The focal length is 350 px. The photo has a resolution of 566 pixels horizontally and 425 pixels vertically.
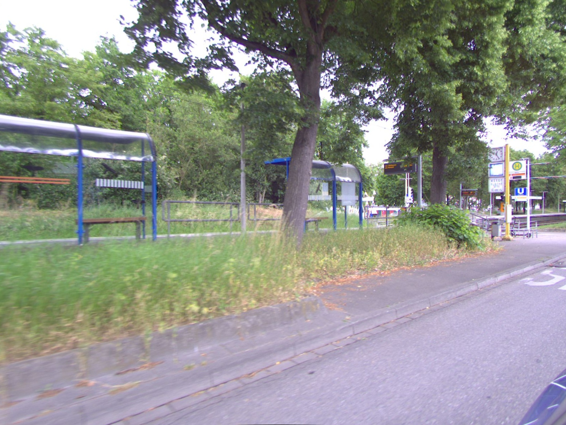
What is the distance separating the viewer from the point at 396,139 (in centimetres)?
1232

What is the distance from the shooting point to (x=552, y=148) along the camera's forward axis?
30.2 m

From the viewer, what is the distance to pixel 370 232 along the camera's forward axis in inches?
371

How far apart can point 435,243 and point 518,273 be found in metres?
2.20

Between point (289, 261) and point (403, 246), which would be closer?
point (289, 261)

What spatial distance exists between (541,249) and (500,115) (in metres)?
5.23

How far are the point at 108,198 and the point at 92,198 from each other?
0.78 metres

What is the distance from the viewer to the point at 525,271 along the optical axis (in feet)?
29.4

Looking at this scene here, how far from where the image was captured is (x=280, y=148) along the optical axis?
7.67 m

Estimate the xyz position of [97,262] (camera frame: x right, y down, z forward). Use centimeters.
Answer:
(-202, 53, 382)

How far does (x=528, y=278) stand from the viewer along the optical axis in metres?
8.02

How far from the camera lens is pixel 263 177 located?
84.3 ft

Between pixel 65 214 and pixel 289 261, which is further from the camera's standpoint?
pixel 65 214

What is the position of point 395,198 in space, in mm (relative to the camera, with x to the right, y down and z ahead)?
(14390, -1748, 45140)

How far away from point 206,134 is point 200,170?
8.52 feet

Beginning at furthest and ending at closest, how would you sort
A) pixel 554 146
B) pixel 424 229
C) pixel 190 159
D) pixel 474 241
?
pixel 554 146 → pixel 190 159 → pixel 474 241 → pixel 424 229

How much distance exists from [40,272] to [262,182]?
21.6 meters

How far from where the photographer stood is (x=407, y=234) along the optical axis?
31.7ft

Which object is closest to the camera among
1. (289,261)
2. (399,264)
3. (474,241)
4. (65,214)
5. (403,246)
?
(289,261)

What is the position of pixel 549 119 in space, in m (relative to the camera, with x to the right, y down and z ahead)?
(21.50, -7.18, 28.43)

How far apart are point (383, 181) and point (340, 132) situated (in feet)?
129

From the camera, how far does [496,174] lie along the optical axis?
60.3 ft

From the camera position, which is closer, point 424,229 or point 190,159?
point 424,229
